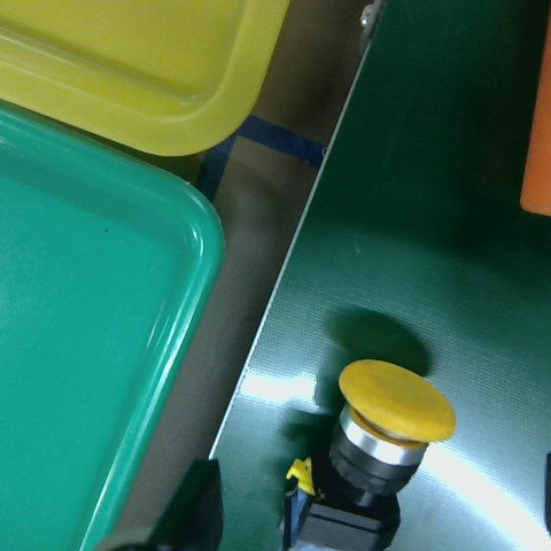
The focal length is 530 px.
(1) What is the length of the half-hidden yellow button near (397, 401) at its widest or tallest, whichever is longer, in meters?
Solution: approx. 0.039 m
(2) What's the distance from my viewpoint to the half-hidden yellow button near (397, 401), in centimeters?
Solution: approx. 16.1 cm
